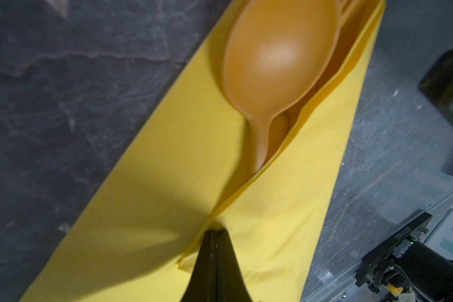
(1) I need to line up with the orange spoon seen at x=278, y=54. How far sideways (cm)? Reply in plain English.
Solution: 2.3 centimetres to the right.
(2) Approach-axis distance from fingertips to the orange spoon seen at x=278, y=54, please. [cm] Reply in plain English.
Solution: Looks like 0.6 centimetres.
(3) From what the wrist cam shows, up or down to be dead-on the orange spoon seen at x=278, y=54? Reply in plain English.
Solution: The gripper should go up.
